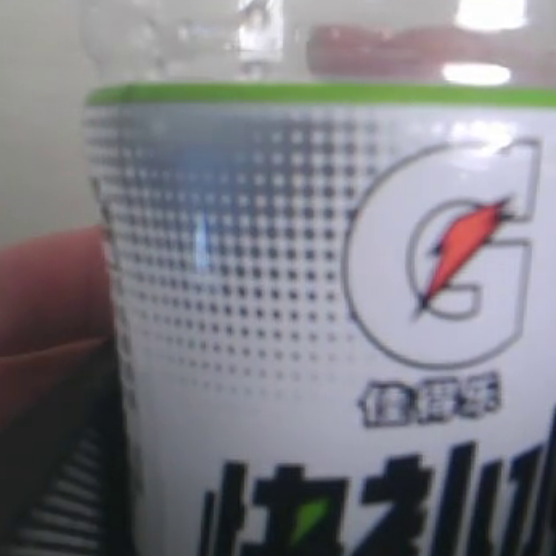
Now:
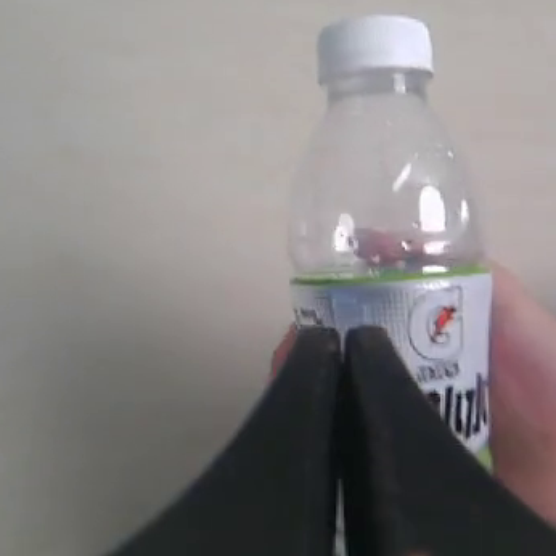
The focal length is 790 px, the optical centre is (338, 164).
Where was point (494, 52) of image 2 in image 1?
out of view
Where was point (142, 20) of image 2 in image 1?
out of view
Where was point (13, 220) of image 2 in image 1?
out of view
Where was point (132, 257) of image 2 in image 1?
out of view
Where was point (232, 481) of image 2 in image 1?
on the gripper
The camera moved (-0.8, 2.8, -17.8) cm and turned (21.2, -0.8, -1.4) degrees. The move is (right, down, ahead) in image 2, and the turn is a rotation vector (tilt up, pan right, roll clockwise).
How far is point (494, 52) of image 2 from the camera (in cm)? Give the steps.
In image 1: out of view, so can't triangulate
Depth ≈ 49.2 cm
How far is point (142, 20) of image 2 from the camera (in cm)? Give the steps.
In image 1: out of view, so can't triangulate
Depth ≈ 50.4 cm
